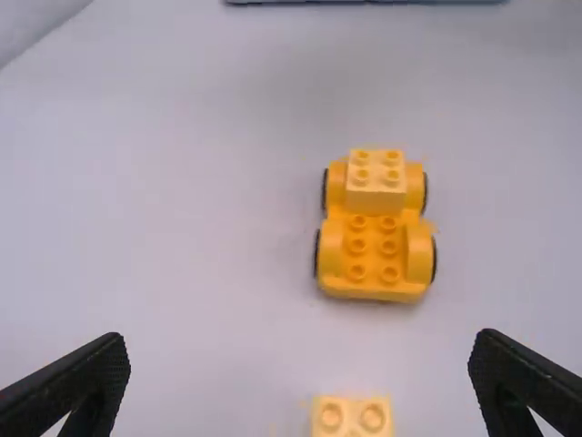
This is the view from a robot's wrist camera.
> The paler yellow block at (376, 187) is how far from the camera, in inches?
7.4 inches
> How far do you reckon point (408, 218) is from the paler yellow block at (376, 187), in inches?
1.0 inches
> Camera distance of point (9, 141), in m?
0.308 meters
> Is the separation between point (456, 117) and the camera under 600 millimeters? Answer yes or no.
Yes
